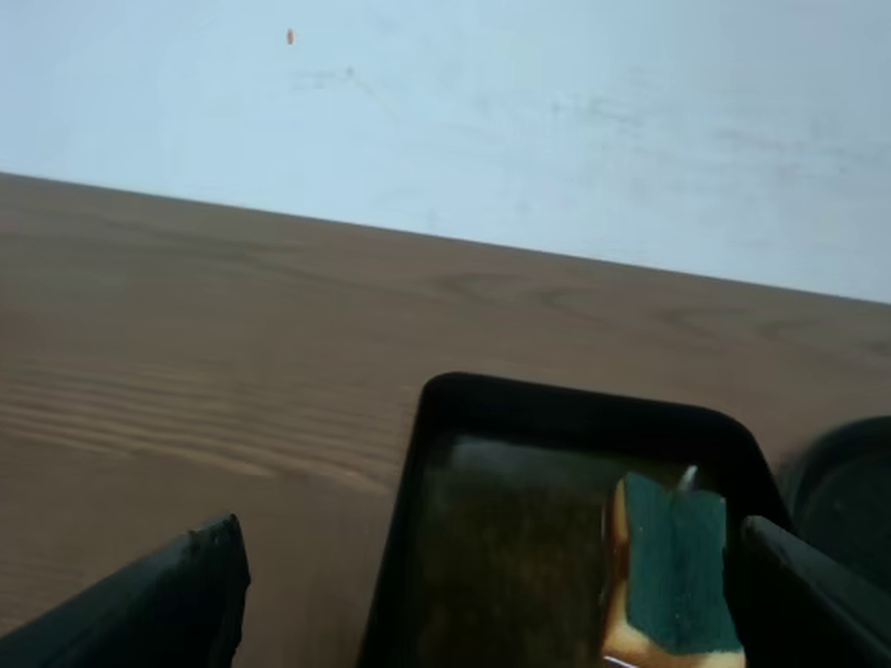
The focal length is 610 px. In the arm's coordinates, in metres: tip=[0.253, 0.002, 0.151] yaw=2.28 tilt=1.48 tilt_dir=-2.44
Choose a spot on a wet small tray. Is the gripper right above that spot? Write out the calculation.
Wet small tray: at (526, 448)
Going straight down, the gripper lands: below the image
Gap right in the image ≈ 0.047 m
Gap up in the image ≈ 0.206 m
Image right, in the arm's axes = (cos(yaw), sin(yaw)) = (cos(2.28), sin(2.28)) = (-0.651, 0.759)
Image up, in the arm's axes = (-sin(yaw), cos(yaw)) = (-0.759, -0.651)
Move = gap right · image right + gap up · image up = 0.047 · (-0.651, 0.759) + 0.206 · (-0.759, -0.651) = (-0.187, -0.098) m
New position = tip + move = (0.253, 0.002) + (-0.187, -0.098) = (0.066, -0.096) m
Distance to move = √((-0.187)² + (-0.098)²) = 0.211 m
Lined up (within 0.02 m)? 0.211 ≥ 0.02, so no
